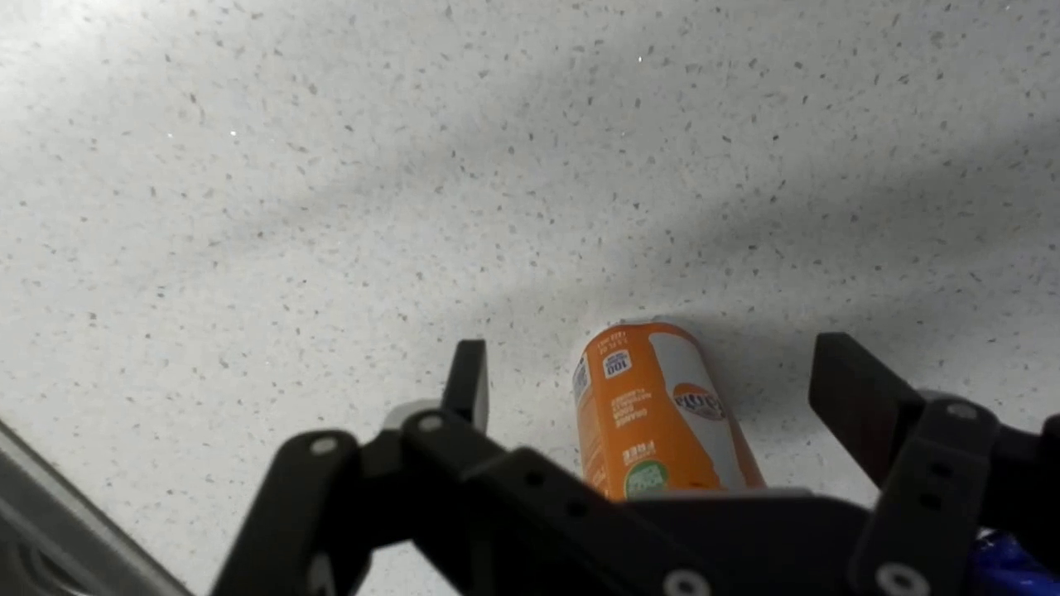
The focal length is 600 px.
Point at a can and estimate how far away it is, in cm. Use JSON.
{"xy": [650, 406], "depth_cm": 19.6}
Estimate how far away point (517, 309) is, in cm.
24.6
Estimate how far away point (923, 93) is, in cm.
21.1
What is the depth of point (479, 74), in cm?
20.5
